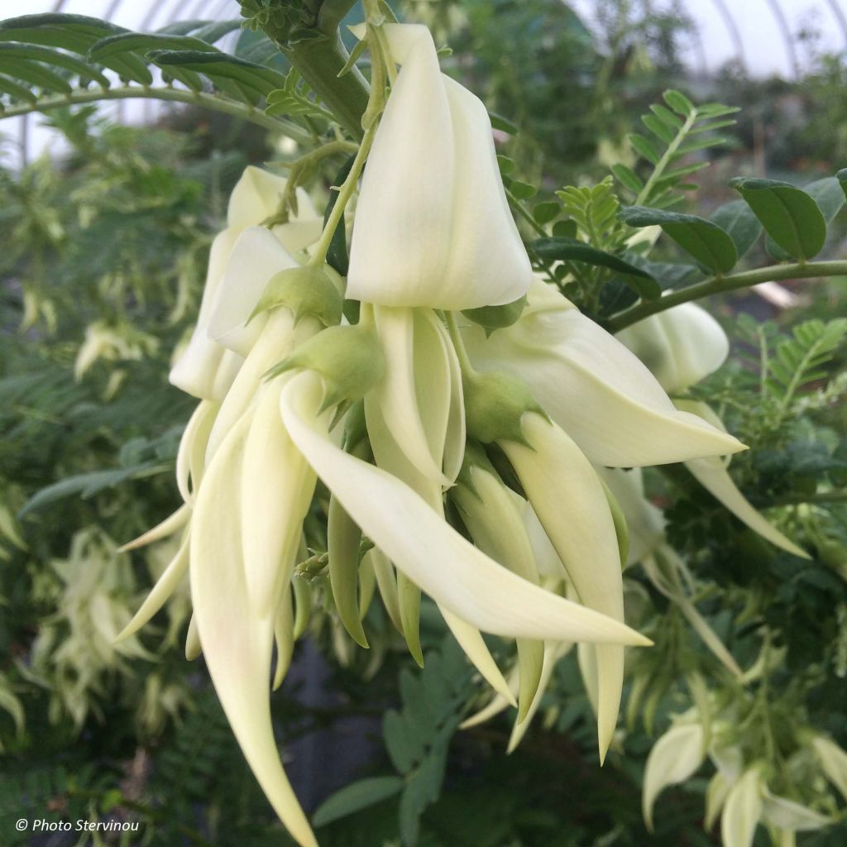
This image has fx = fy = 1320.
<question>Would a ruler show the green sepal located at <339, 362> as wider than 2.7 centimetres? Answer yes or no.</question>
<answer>No</answer>
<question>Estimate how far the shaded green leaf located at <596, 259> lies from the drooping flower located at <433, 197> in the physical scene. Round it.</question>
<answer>Roughly 7 centimetres</answer>
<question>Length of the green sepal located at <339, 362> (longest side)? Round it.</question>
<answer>Roughly 2 centimetres</answer>
